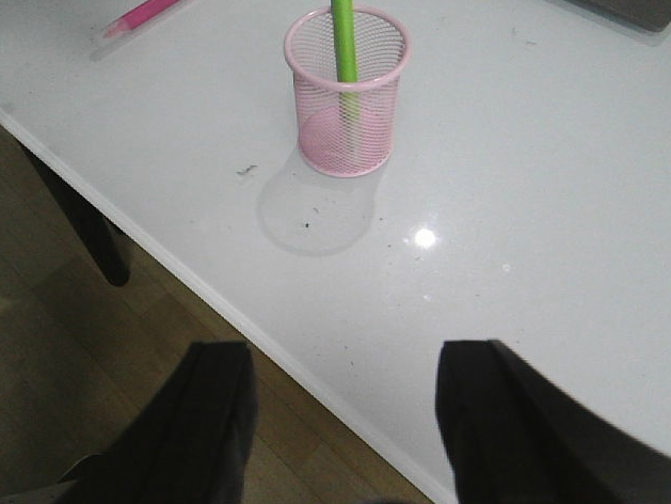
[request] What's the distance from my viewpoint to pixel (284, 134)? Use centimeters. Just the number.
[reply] 45.6
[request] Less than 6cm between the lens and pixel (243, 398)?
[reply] nope
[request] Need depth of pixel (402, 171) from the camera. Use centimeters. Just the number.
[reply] 43.5
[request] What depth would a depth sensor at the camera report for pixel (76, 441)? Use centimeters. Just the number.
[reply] 109.3
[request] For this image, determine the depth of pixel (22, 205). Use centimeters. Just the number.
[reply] 139.7
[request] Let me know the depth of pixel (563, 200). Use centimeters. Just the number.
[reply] 41.9
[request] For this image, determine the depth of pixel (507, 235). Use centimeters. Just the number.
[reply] 40.2
